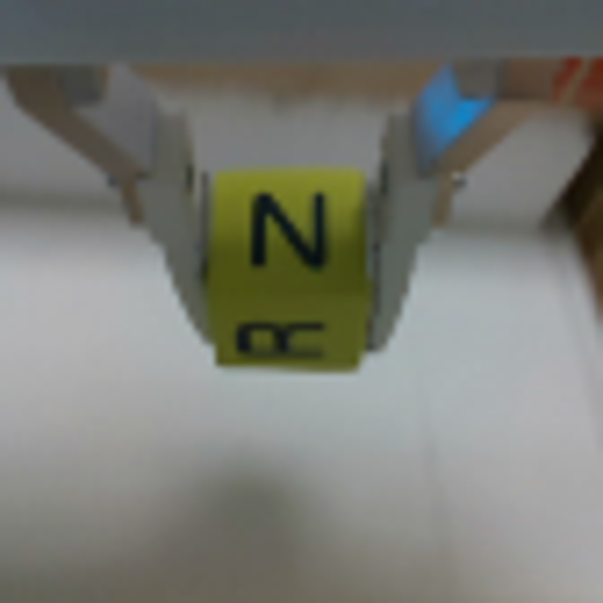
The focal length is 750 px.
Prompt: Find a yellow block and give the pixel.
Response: (290,247)

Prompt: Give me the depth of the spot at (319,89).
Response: 10.1 inches

